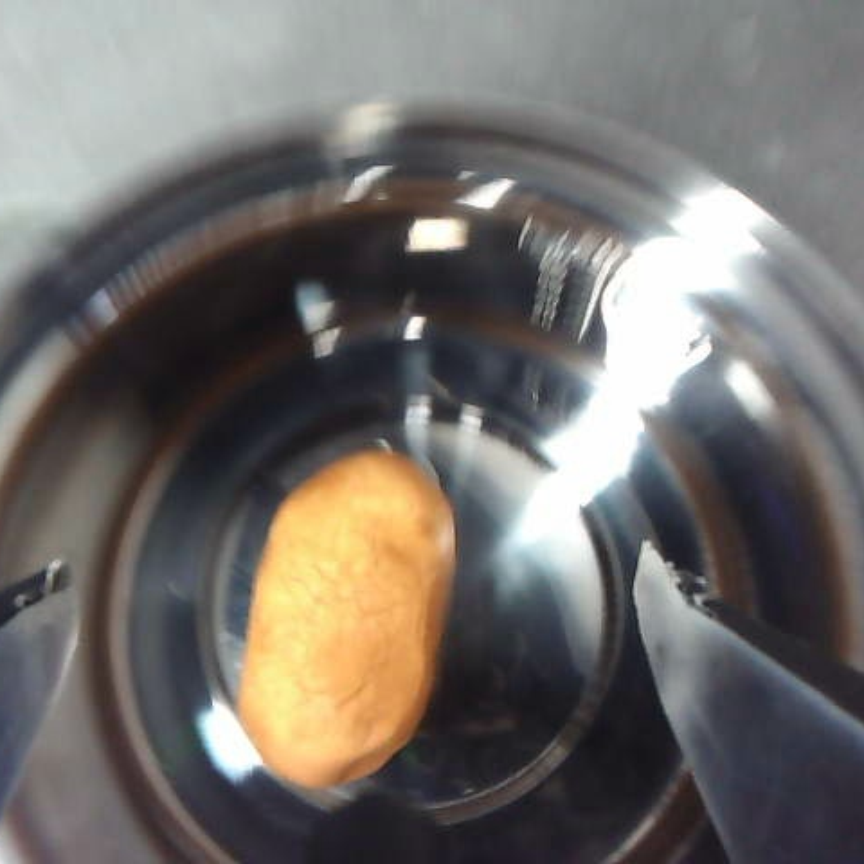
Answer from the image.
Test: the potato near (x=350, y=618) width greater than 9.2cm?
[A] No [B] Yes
A
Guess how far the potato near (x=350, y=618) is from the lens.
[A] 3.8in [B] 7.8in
B
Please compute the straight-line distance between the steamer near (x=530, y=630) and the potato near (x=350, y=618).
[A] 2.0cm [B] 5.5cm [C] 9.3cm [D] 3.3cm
C
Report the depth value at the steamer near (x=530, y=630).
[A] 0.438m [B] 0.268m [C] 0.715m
B
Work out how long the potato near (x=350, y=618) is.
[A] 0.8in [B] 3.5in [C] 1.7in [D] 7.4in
B
